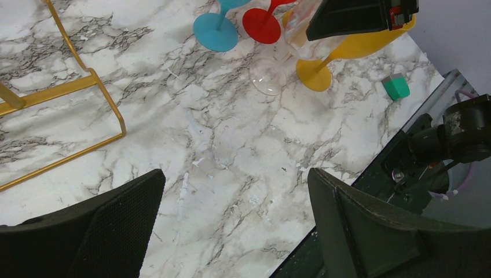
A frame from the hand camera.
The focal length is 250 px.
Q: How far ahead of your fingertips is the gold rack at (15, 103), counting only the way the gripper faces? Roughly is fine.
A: about 10 cm
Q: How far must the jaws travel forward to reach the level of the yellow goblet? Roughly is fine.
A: about 24 cm
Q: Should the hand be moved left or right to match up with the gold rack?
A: left
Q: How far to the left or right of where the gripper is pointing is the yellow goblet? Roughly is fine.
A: 16 cm right
